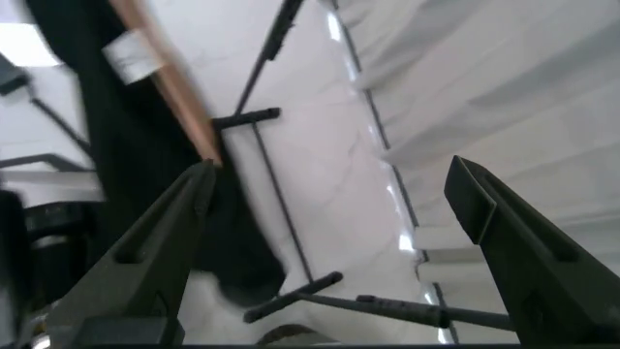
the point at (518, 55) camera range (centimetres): 94.7
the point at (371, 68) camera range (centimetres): 142.1
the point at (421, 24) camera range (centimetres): 119.0
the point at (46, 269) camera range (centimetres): 73.1
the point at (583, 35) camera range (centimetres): 80.1
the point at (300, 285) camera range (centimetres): 118.6
